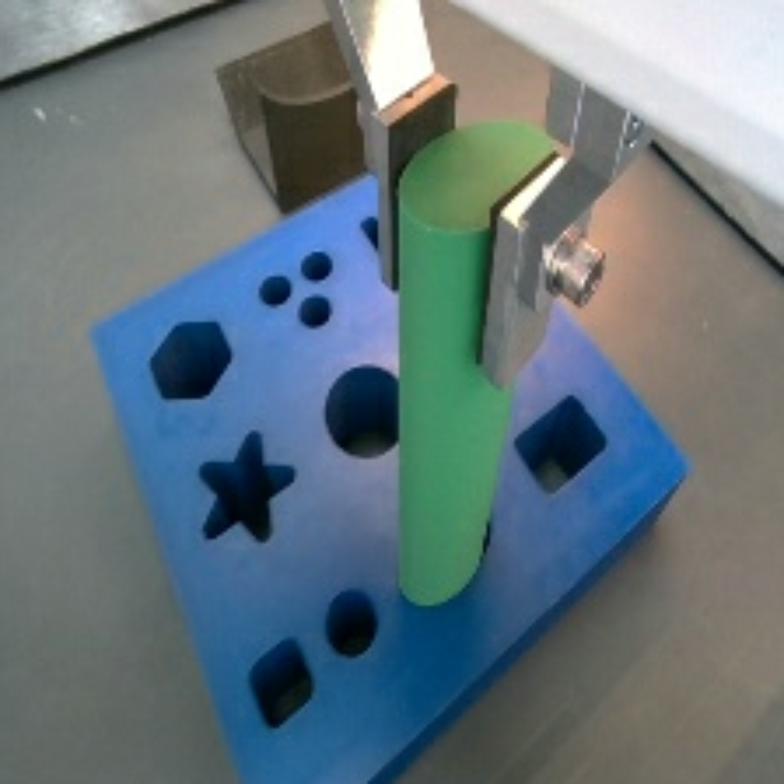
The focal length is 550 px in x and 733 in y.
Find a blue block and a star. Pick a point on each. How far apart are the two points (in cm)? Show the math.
Blue block: at (278, 537), depth ≈ 25.2 cm
Star: at (246, 484), depth ≈ 28.5 cm
Gap in the image plane ≈ 2.9 cm
Depth gap = 28.5 − 25.2 = 3.3 cm
Straight-line distance = √(gap in the image plane² + depth gap²) = √(2.9² + 3.3²) = 4.4 cm
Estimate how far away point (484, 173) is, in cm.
13.4
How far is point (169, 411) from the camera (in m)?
0.278
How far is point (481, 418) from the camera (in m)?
0.166
